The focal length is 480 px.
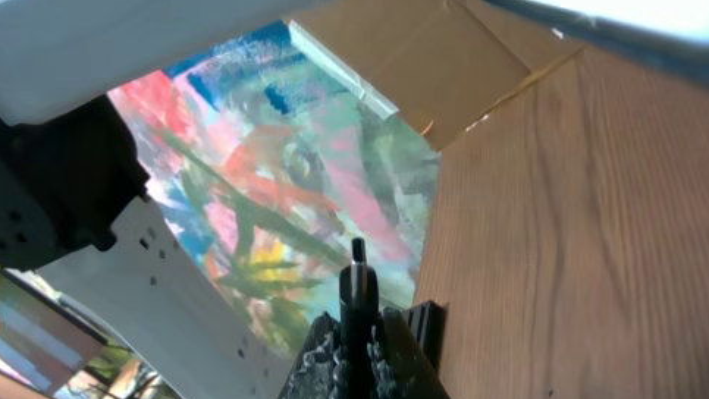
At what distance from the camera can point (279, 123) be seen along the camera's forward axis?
93.6 centimetres

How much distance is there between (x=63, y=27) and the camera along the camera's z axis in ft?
0.613

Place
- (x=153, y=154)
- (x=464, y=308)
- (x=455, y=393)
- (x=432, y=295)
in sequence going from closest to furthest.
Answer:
(x=455, y=393), (x=464, y=308), (x=432, y=295), (x=153, y=154)

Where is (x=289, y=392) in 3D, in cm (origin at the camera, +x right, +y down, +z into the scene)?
(-0.9, 2.7, 6.8)

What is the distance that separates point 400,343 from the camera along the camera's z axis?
0.080 m

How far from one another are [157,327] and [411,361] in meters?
0.260

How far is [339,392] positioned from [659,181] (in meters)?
0.438

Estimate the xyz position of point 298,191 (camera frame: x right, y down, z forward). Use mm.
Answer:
(-124, -19, 1058)

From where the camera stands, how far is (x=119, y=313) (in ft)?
0.915

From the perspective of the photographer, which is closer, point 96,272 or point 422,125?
point 96,272

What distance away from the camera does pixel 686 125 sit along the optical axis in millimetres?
428

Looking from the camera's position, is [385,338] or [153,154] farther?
[153,154]

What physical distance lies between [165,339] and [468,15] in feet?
1.924

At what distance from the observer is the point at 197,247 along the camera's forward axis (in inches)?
52.25

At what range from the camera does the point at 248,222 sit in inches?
46.70

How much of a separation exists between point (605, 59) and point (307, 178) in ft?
1.998

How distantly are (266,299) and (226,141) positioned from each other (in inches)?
23.06

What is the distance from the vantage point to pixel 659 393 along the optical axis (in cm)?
31.7

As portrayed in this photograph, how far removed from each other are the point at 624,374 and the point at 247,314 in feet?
4.257

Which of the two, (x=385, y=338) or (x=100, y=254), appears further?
(x=100, y=254)

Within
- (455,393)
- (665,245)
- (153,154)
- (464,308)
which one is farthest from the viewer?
(153,154)

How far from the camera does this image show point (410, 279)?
1.150m

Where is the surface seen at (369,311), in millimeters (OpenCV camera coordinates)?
(3, 20, 88)
